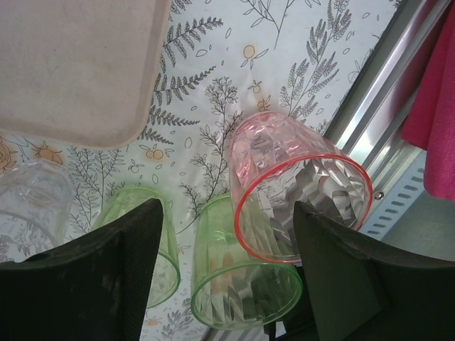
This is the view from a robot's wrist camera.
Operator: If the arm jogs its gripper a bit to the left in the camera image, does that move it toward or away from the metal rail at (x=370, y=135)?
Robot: away from
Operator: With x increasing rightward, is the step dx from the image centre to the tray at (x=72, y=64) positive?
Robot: no
